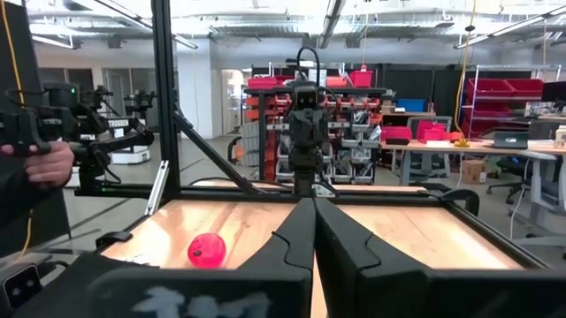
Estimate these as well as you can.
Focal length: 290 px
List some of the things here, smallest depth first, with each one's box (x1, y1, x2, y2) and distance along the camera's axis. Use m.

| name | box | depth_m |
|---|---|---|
| pink ball | [187, 233, 226, 269] | 0.446 |
| wooden desk | [103, 201, 520, 318] | 0.572 |
| laptop | [493, 132, 529, 149] | 2.180 |
| wooden desk | [380, 140, 566, 186] | 2.234 |
| red plastic bin | [349, 71, 373, 87] | 2.239 |
| red plastic bin | [381, 126, 412, 141] | 2.435 |
| red plastic bin | [248, 78, 278, 89] | 2.676 |
| black office chair | [486, 120, 561, 204] | 3.017 |
| cardboard box | [462, 160, 486, 185] | 3.531 |
| red plastic bin | [506, 79, 544, 97] | 3.589 |
| red plastic bin | [466, 79, 515, 99] | 3.616 |
| red plastic bin | [463, 106, 512, 118] | 3.636 |
| blue bin | [396, 99, 426, 112] | 3.721 |

